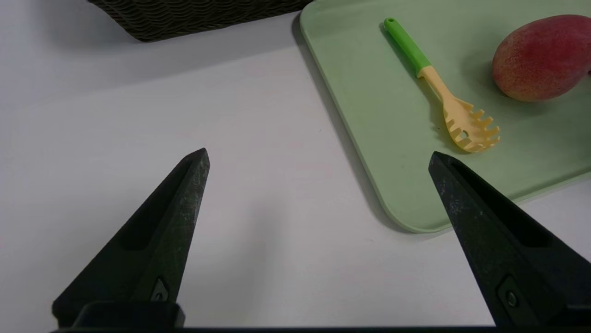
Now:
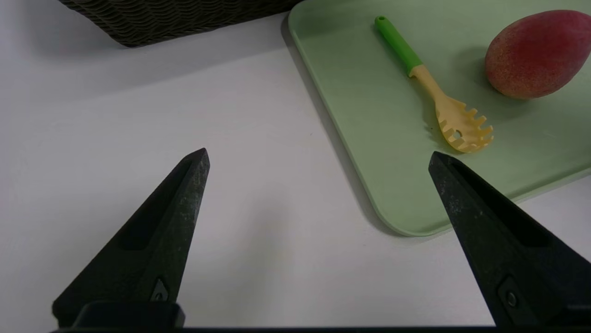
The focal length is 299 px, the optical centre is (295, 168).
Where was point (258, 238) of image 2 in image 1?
[268, 231]
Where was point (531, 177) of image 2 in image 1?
[536, 178]
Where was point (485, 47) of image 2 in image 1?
[493, 50]
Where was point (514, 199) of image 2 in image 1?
[519, 198]
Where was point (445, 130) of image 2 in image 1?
[452, 130]
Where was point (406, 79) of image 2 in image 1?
[414, 80]
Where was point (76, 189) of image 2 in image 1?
[89, 179]
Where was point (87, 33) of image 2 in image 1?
[102, 27]
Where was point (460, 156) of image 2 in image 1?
[464, 156]
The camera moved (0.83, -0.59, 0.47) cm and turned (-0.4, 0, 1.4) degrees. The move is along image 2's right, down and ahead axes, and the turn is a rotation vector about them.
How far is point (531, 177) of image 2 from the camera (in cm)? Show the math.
Same point in image 1: (536, 178)
Lens distortion: small
Without the rotation = (536, 178) rotated by (0.4, 0, -1.4) degrees = (536, 170)
Disparity in y = 170 - 177 = -7 px, too small to triangulate
Depth by eye ~ 25.8 cm
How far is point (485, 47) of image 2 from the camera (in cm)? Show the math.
Same point in image 1: (493, 50)
Lens distortion: small
Without the rotation = (493, 50) rotated by (0.4, 0, -1.4) degrees = (491, 43)
Disparity in x = 491 - 485 = 6 px, too small to triangulate
Depth by eye ~ 31.6 cm
